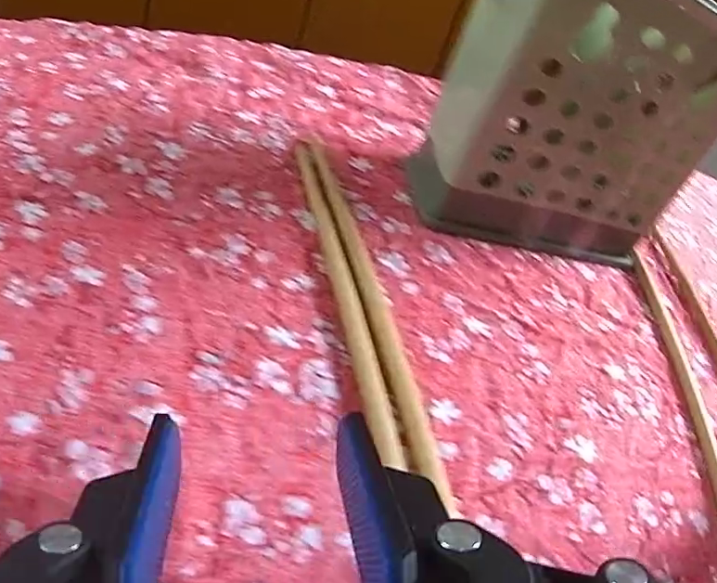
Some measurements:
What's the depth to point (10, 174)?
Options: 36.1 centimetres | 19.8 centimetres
19.8 centimetres
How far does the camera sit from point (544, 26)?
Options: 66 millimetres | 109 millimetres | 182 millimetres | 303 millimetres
182 millimetres
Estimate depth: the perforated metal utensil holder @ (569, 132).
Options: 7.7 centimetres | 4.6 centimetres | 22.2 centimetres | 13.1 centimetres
22.2 centimetres
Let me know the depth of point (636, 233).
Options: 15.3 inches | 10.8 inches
10.8 inches
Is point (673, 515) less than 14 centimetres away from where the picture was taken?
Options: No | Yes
No
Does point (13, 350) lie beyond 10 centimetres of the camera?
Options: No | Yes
Yes
